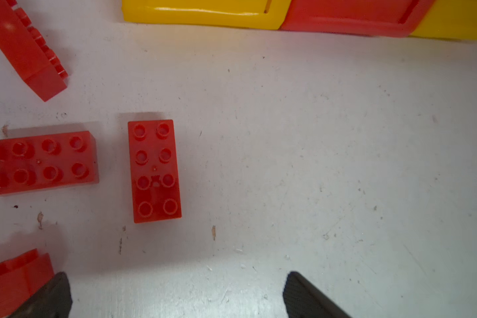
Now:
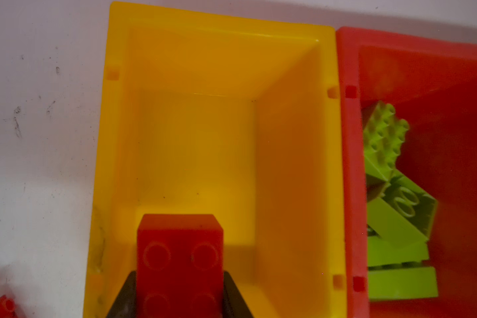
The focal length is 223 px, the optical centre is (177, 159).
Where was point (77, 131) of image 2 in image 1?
out of view
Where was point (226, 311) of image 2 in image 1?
on the gripper
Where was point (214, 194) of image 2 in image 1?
out of view
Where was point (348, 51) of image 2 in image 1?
out of view
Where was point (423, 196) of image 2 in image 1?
out of view
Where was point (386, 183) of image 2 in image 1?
out of view
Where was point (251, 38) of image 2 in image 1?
out of view
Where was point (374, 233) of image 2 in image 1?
out of view
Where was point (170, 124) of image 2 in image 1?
out of view
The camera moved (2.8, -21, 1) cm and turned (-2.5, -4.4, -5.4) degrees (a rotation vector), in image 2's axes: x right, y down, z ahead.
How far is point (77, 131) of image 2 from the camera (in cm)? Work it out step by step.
In image 1: out of view, so can't triangulate
Depth: about 17.9 cm
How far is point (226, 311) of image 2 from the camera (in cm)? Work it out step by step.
In image 1: it moves with the camera, so can't triangulate
Depth: about 7.3 cm
